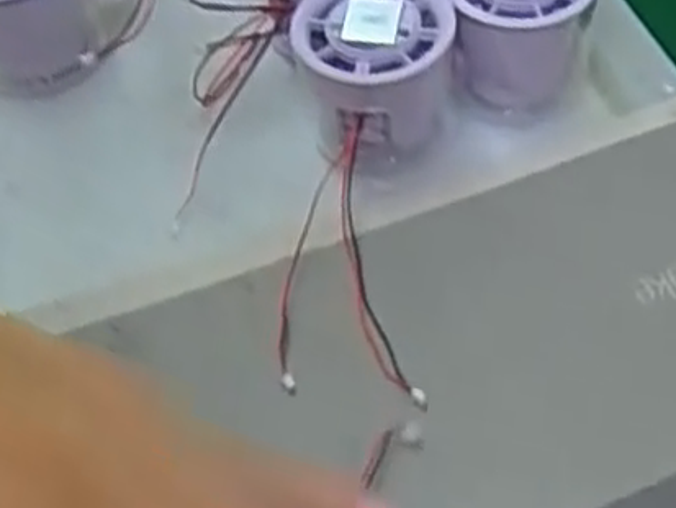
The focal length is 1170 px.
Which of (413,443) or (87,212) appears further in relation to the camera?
(87,212)

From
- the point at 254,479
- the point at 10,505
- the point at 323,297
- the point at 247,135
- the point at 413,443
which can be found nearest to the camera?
the point at 10,505

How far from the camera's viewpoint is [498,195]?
43.4 centimetres

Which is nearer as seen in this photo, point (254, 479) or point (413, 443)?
point (254, 479)

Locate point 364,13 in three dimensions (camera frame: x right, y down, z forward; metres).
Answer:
(0.009, -0.085, 0.415)

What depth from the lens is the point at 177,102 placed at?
47.4 centimetres

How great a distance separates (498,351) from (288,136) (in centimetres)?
12.1

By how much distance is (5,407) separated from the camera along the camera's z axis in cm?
23.9

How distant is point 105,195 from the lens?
45.2 cm

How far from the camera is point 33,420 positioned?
0.24 metres

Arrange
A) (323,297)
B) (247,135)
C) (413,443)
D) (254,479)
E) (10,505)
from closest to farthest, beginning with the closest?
(10,505)
(254,479)
(413,443)
(323,297)
(247,135)

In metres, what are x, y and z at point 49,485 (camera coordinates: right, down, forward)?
(-0.054, 0.043, 0.225)

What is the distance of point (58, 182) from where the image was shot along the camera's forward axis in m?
0.46

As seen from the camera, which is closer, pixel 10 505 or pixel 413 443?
pixel 10 505

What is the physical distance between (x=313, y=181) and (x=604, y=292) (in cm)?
11.5

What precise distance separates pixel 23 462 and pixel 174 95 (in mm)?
268

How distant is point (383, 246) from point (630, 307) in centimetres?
8.9

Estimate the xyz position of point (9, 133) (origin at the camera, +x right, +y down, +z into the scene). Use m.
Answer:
(-0.130, -0.048, 0.475)

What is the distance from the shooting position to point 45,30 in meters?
0.47

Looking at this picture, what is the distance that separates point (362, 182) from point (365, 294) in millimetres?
49

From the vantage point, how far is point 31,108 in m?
0.48

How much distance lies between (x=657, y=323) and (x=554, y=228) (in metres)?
0.05

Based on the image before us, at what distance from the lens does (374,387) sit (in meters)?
0.39
